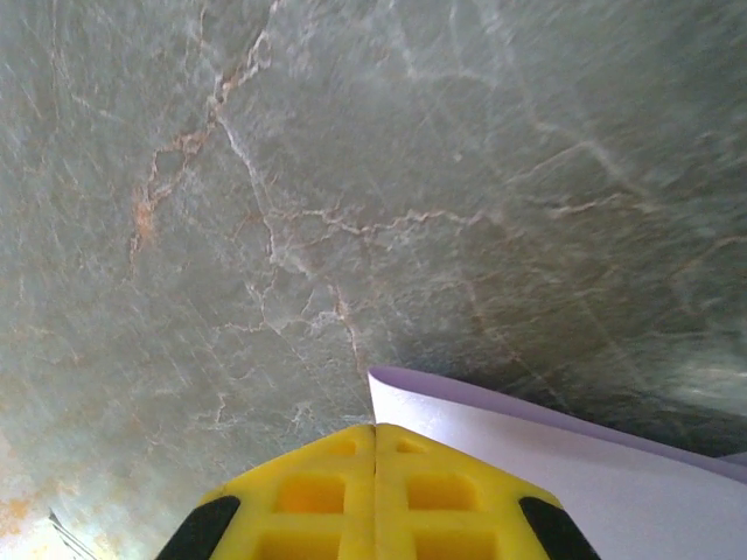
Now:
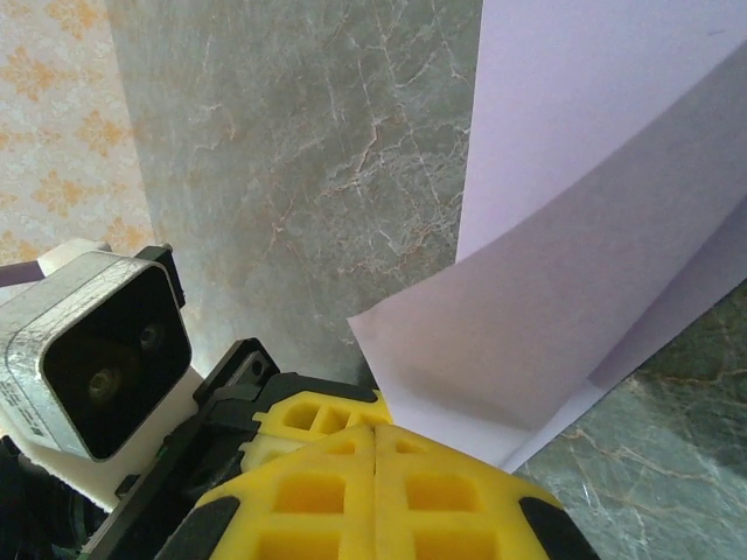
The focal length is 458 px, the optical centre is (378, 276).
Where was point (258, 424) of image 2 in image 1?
out of view
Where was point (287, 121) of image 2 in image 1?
[136, 369]
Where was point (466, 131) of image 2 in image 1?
[293, 420]
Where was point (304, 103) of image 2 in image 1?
[149, 362]
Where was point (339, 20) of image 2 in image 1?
[164, 320]
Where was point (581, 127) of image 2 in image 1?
hidden
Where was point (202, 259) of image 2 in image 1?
[68, 446]
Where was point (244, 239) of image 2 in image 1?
[117, 441]
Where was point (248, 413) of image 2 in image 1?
out of view
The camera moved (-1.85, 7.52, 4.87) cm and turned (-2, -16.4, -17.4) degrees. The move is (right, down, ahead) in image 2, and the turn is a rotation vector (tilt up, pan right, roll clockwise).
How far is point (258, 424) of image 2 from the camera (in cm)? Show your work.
Match in image 1: out of view, so can't triangulate
Estimated depth ≈ 14.3 cm
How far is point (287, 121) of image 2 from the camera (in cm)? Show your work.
Match in image 1: (136, 369)
Lens distortion: small
With the camera's turn undone = (136, 369) rotated by (2, 16.4, 17.4) degrees = (272, 294)
Shift in y = 294 - 121 = 173 px
Pixels from centre = 294 - 276 = 18 px
Depth = (focal length × move down - pixels from centre × move ahead) / shift = (458 × 7.52 - 18 × 4.87) / 173 = (3444.16 - 87.66) / 173 = 3356.5 / 173 = 19.4 cm
